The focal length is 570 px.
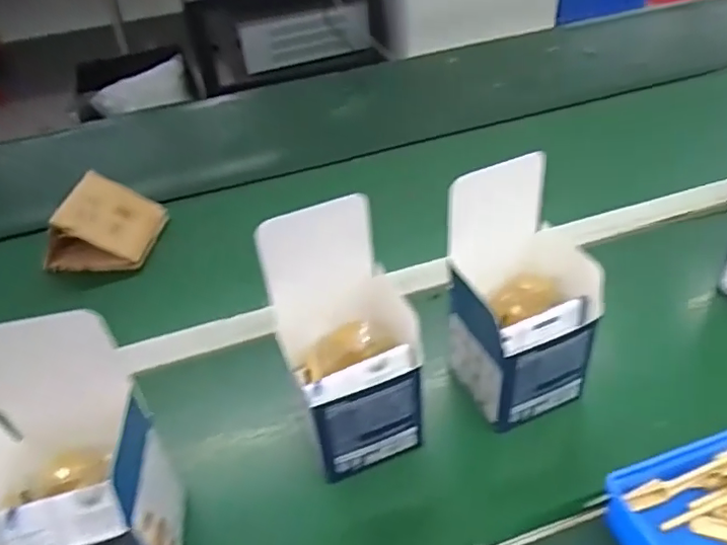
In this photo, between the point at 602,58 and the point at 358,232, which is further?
the point at 602,58

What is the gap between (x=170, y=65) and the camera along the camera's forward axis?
2.633 meters

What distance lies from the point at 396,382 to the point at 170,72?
263.3cm

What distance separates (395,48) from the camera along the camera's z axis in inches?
86.01

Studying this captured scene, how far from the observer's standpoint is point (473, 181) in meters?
0.399

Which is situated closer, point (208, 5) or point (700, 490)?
point (700, 490)

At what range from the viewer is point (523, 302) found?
0.444m

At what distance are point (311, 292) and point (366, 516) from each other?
184mm

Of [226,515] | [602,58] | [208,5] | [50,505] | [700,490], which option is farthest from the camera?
[208,5]

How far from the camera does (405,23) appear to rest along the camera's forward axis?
2.150 metres

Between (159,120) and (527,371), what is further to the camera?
(159,120)

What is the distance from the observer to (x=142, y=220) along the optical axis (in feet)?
2.221

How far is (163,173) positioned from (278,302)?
662 millimetres

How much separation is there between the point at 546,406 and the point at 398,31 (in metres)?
1.994

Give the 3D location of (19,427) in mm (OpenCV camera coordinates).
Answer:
(-222, 100, 369)

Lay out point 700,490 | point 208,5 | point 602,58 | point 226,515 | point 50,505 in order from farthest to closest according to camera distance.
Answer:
point 208,5 > point 602,58 > point 226,515 > point 700,490 > point 50,505

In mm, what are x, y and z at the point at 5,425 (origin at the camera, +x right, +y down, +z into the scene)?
(-221, 95, 355)

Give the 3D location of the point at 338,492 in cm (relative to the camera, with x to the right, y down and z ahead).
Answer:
(-2.0, 17.1, 44.5)

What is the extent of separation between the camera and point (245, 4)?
214.2 centimetres

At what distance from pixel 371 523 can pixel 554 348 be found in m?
0.196

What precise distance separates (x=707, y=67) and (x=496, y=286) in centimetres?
91.7

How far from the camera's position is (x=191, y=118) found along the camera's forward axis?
113.4cm

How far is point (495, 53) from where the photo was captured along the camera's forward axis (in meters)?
0.942
